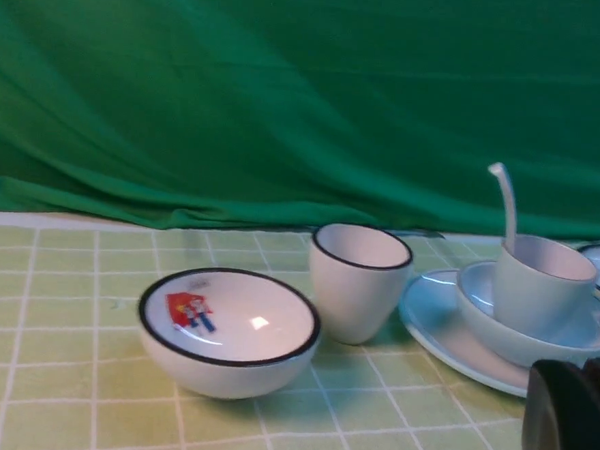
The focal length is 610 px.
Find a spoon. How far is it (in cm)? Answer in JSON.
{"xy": [496, 168], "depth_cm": 46.1}
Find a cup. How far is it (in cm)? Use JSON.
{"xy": [363, 300], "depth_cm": 43.6}
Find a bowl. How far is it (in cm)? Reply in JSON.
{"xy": [230, 324], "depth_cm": 43.1}
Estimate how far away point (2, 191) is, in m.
0.556
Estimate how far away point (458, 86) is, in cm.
64.5
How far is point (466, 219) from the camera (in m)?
0.710
